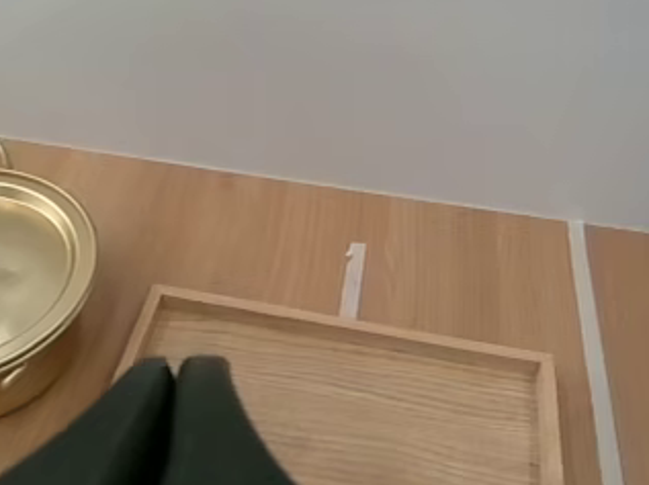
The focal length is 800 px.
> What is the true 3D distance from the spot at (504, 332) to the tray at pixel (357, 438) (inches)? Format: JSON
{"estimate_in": 5.4}
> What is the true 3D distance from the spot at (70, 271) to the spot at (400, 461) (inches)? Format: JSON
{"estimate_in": 8.7}
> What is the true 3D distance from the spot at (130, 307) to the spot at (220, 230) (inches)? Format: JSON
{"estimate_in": 3.8}
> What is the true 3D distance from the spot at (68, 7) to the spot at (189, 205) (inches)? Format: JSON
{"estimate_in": 6.9}
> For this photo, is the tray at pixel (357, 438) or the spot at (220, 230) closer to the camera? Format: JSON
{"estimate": "tray at pixel (357, 438)"}
